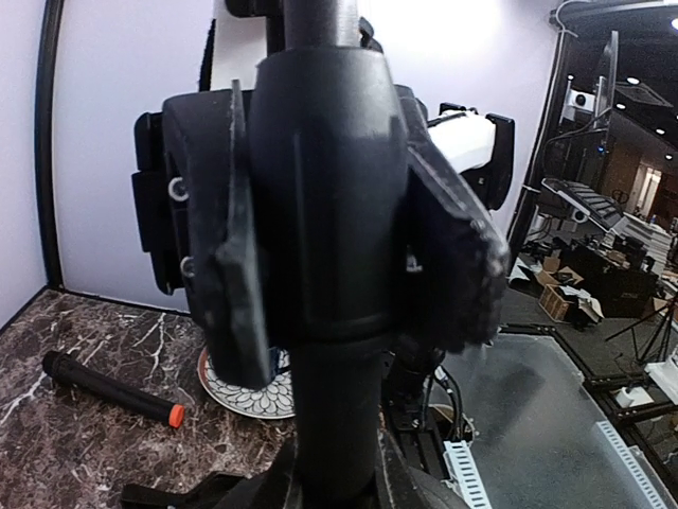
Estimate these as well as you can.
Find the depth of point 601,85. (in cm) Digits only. 50.9
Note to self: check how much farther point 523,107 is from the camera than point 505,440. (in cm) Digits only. 10.5
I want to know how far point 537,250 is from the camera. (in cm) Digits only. 364.7
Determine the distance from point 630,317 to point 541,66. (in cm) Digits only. 368.6
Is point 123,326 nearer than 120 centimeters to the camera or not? yes
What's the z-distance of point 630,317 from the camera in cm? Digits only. 285.3
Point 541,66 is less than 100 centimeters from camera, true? yes
